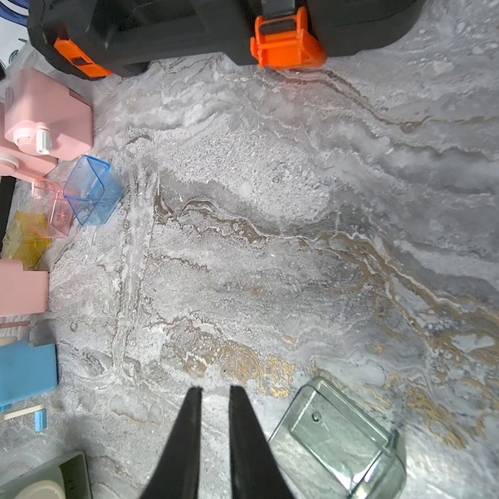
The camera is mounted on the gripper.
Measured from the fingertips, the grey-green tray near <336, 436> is 122 mm away.
